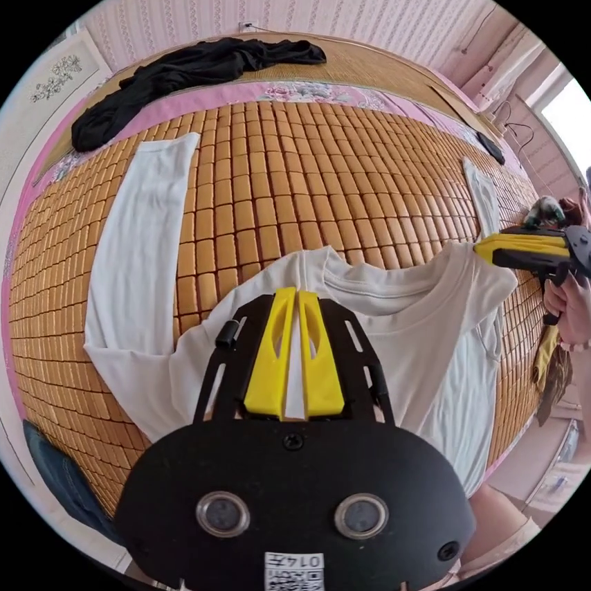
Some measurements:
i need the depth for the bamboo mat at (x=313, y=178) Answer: about 9.7 in
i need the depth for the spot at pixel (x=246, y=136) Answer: about 9.6 in
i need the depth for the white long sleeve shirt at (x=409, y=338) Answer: about 8.7 in
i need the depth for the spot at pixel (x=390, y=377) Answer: about 8.2 in
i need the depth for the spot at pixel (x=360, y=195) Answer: about 10.0 in
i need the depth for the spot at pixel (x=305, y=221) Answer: about 9.2 in
